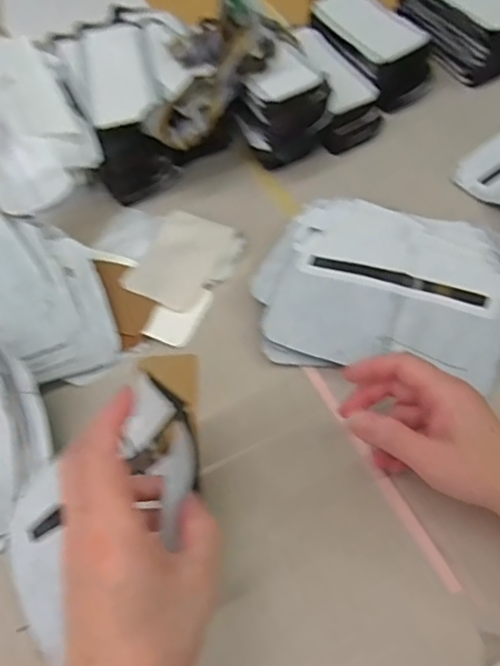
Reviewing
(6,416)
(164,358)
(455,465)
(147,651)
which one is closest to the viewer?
(147,651)

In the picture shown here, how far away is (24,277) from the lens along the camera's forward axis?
18.04 inches

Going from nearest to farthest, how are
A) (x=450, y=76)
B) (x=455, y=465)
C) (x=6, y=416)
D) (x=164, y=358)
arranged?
(x=455, y=465)
(x=6, y=416)
(x=164, y=358)
(x=450, y=76)

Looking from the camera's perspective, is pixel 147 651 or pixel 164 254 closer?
pixel 147 651

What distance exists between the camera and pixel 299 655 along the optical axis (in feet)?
1.077

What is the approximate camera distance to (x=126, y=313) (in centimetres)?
47.4

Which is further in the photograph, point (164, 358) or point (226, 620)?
point (164, 358)

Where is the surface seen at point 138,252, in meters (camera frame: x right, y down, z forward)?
(-0.106, -0.075, 0.513)

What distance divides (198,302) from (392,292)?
17.3 centimetres

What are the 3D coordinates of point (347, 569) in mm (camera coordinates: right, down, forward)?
(67, 164, 347)

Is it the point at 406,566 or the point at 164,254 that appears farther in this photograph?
the point at 164,254

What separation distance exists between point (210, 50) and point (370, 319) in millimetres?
305

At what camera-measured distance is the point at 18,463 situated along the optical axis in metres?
0.376

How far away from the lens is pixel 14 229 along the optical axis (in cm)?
47.4

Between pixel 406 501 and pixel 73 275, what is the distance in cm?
33.7

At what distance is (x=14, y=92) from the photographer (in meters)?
0.475

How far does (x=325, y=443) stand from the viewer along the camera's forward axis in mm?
392

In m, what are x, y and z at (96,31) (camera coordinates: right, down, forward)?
(-0.159, -0.312, 0.585)

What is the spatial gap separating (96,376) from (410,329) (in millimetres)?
265

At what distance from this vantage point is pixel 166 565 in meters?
0.232

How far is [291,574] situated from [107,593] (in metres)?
0.165

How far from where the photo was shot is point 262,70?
53.7cm

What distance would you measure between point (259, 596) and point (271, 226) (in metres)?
0.336
